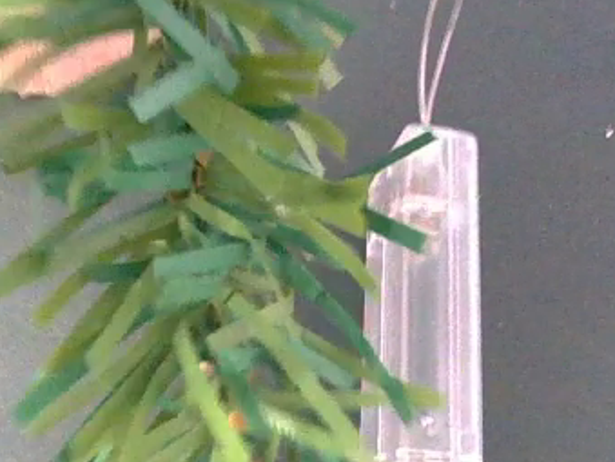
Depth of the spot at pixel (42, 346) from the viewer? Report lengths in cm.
15.8 centimetres.
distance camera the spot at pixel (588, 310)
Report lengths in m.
0.187 metres.
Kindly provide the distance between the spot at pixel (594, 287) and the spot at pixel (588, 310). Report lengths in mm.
7 millimetres.
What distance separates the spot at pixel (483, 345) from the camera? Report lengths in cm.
17.7 centimetres.
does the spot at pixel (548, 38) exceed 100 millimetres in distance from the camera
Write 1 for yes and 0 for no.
1
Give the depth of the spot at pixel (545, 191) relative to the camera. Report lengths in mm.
199 millimetres.
